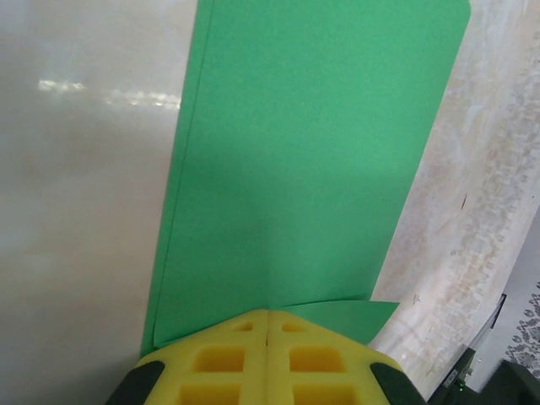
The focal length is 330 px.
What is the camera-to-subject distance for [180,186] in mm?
61

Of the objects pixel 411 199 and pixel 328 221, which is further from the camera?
pixel 411 199

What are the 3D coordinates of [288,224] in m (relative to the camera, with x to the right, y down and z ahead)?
(0.006, 0.005, 0.087)

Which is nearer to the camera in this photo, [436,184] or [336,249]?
[336,249]

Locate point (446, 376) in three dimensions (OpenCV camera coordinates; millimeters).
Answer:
(227, 213, 408)

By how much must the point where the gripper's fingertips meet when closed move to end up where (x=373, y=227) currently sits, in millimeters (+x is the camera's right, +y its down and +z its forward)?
(40, -26, 30)

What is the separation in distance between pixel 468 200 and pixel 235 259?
0.188 metres

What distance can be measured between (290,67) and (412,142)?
0.238 ft

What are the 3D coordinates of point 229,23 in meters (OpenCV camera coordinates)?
(-0.006, -0.031, 0.056)

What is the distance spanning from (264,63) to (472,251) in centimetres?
27.8

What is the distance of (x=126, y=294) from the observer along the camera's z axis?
0.195 ft

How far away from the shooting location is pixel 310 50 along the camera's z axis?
0.235ft

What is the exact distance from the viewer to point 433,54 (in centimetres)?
11.1

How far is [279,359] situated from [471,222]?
22.0 cm

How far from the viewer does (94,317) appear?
0.057 meters

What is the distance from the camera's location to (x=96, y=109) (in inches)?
1.81

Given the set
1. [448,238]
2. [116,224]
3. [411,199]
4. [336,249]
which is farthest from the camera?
[448,238]

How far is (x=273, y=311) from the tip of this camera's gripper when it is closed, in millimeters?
8

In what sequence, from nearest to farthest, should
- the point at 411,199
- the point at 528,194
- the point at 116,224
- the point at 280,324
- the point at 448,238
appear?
the point at 116,224 < the point at 280,324 < the point at 411,199 < the point at 448,238 < the point at 528,194

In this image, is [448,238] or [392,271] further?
[448,238]

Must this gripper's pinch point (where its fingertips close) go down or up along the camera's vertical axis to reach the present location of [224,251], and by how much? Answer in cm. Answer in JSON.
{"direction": "up", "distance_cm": 2.4}

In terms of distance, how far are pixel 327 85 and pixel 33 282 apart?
0.071m

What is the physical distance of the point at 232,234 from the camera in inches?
2.92

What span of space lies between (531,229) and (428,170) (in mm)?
607

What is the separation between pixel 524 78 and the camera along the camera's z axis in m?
0.205

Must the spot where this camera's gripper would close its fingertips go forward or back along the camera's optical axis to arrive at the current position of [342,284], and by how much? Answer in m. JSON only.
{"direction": "forward", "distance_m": 0.028}

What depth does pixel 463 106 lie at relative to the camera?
148mm
